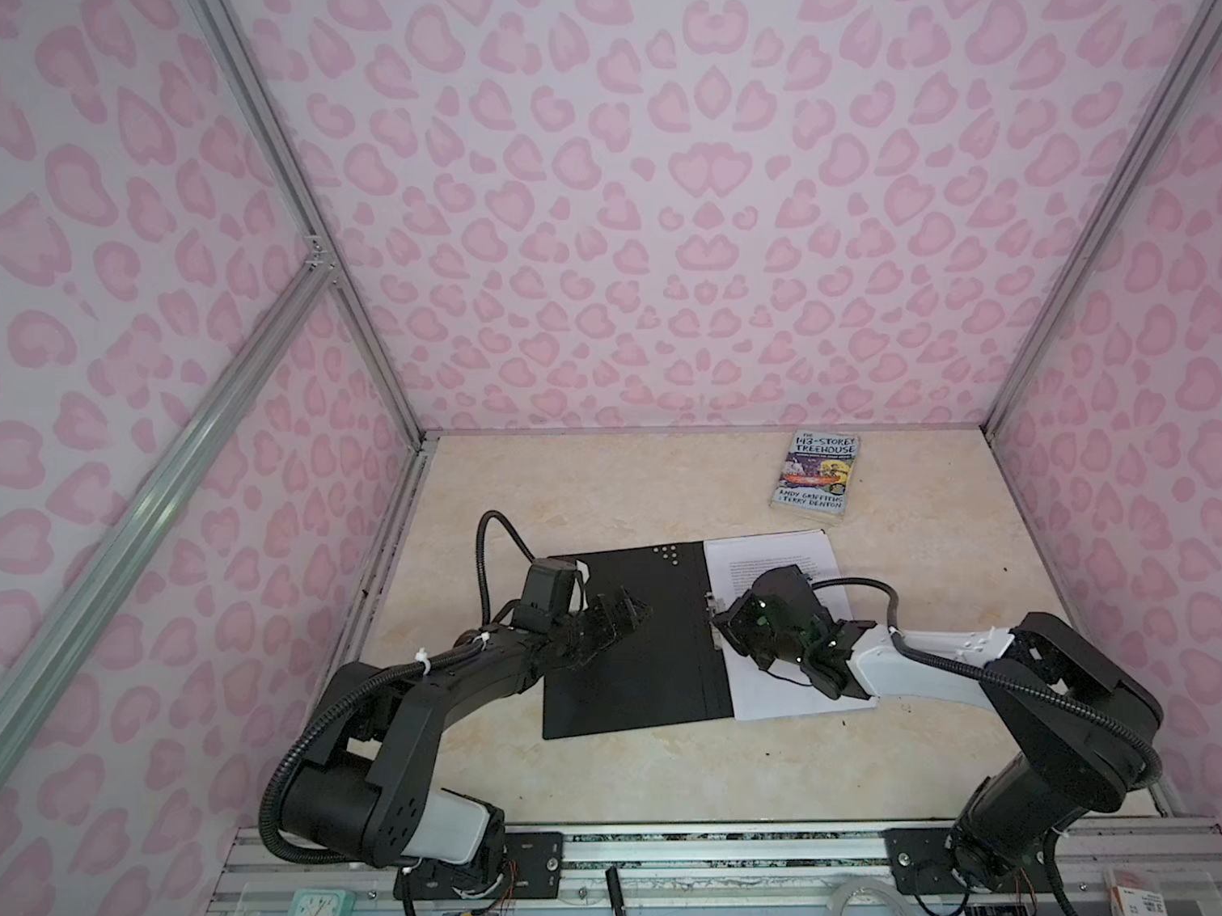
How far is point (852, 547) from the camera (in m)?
1.058
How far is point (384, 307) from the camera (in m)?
1.051
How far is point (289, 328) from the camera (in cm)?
82.6
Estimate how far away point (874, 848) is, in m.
0.766
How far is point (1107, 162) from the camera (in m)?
0.876
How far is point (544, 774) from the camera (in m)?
0.829
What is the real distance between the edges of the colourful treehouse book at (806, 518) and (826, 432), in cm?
20.6
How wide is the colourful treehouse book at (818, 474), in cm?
13.9
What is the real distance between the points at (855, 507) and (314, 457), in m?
0.918
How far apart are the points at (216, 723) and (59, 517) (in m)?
0.326
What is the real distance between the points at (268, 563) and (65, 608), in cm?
30.3
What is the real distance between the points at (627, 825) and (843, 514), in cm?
60.4
